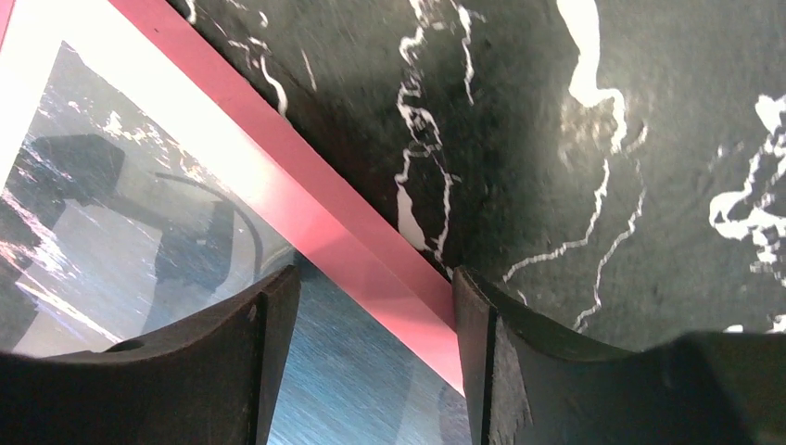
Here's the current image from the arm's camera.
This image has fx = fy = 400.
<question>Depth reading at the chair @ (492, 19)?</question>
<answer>no chair in view</answer>
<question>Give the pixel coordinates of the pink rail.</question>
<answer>(352, 241)</answer>
